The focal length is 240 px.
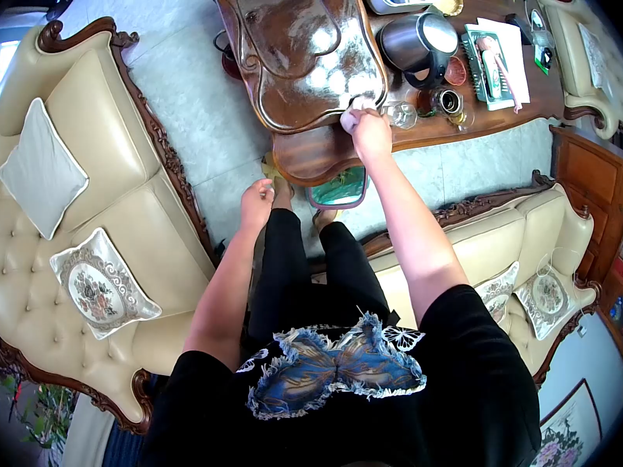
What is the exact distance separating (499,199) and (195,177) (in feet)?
5.511

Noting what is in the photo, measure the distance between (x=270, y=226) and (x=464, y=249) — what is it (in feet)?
2.749

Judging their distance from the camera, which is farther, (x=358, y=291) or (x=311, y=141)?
(x=358, y=291)

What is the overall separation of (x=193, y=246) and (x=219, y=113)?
1.989ft

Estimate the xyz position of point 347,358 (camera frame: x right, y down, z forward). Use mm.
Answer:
(41, 135, 231)

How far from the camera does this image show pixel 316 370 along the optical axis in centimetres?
21.8

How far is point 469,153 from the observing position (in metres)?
1.128

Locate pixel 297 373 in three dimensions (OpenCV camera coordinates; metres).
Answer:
(-0.013, 0.144, 0.217)

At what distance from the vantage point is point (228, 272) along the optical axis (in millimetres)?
393

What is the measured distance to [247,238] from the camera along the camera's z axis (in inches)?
17.10

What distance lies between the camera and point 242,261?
0.412 meters

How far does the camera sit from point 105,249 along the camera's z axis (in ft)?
2.011

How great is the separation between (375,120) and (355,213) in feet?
2.979

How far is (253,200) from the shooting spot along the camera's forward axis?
484 millimetres

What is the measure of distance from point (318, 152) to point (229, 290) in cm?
39.9

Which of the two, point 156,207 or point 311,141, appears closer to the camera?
point 311,141

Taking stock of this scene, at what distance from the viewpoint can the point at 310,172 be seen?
0.616 m

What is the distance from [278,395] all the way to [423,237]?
0.287 metres

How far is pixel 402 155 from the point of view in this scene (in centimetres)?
113.8

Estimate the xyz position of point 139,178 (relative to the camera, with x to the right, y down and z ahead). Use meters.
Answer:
(-0.562, -0.182, 0.623)
